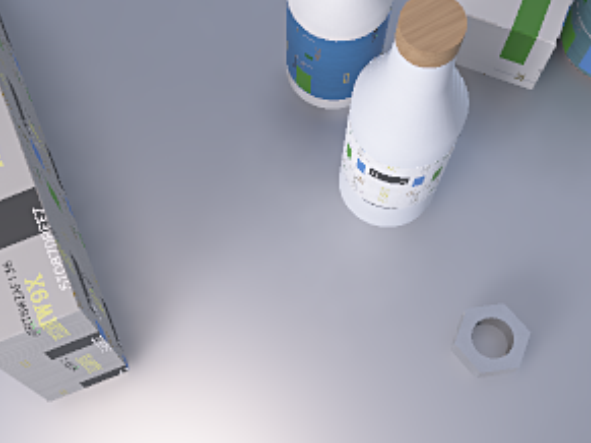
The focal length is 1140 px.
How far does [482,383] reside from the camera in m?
0.707

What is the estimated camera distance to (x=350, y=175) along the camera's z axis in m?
0.683

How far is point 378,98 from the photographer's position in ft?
1.906

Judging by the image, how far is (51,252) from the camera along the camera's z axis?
53.2cm
